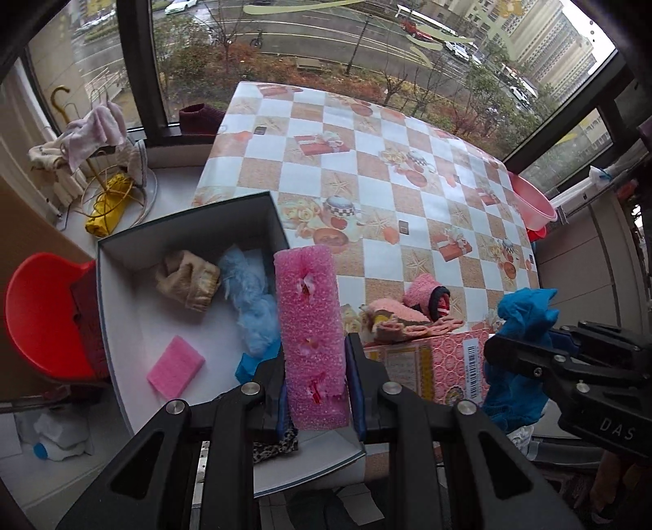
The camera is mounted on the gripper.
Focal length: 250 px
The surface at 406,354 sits 0.219 m from the camera.
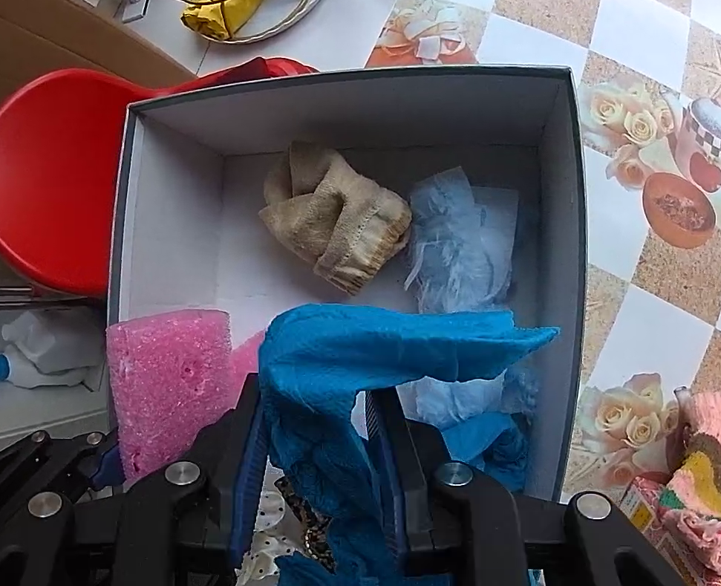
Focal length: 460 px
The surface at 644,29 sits 0.217 m from the camera.
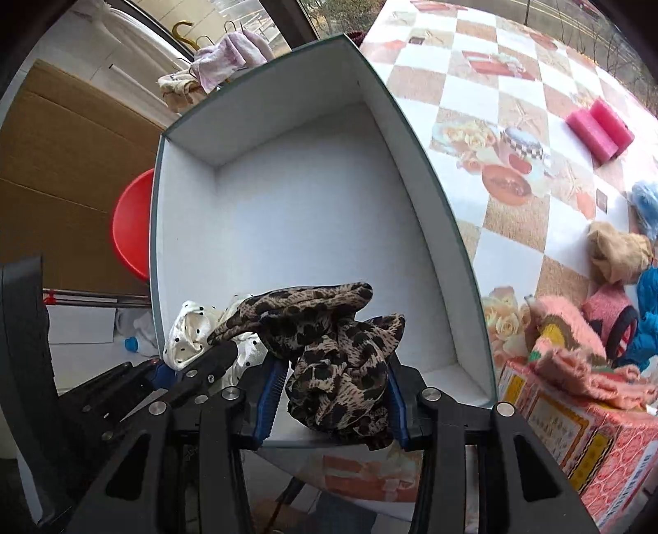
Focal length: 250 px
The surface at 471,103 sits 0.194 m from the camera.
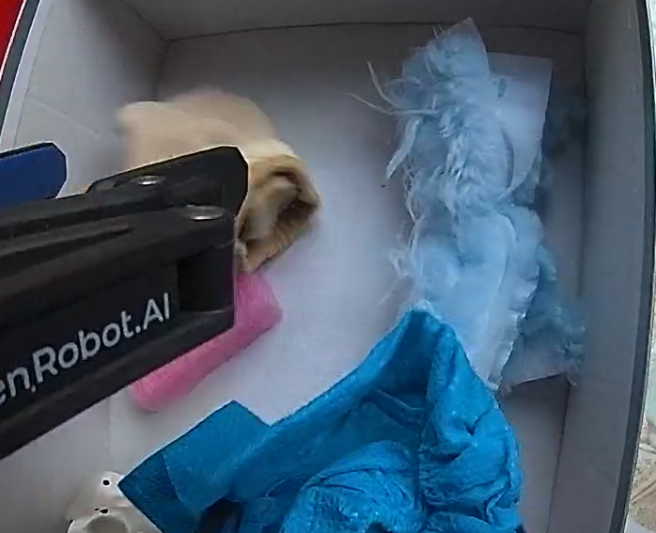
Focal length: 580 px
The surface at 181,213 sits 0.090 m from the camera.
